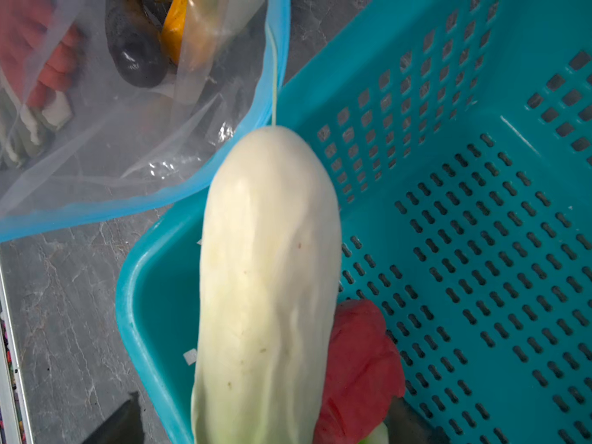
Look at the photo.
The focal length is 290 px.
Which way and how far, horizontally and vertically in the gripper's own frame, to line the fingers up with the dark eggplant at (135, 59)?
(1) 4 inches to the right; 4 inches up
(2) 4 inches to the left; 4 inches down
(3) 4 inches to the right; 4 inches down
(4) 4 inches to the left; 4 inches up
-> 4
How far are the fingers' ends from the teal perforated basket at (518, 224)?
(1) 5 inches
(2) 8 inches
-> 2
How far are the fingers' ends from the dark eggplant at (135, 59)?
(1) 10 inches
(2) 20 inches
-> 1
